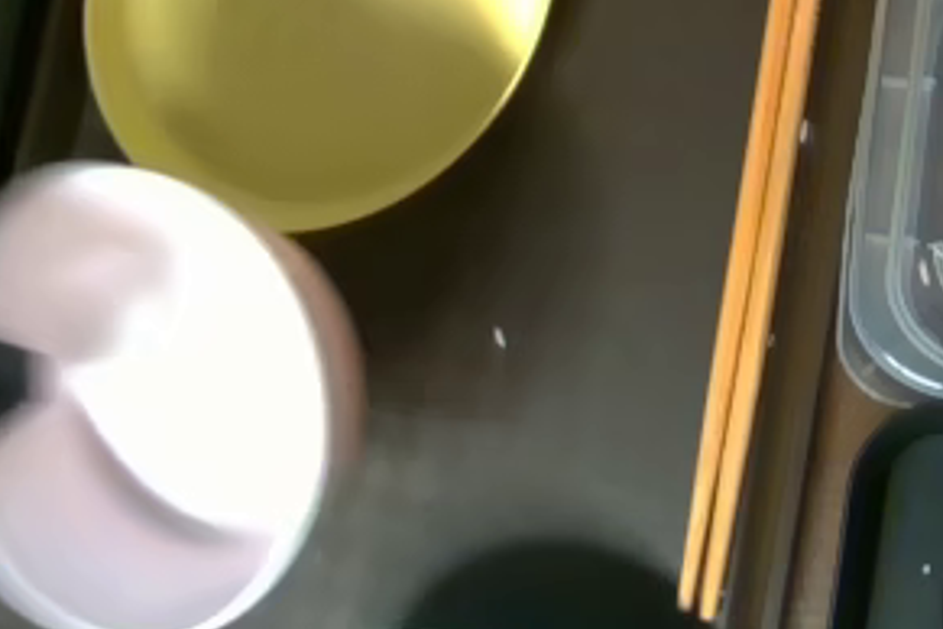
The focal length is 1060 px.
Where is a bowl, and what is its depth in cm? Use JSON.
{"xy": [124, 504], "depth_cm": 29.1}
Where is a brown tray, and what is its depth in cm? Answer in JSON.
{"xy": [500, 526], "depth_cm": 32.9}
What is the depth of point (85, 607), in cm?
27.0
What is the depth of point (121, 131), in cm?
38.5
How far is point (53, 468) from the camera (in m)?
0.29
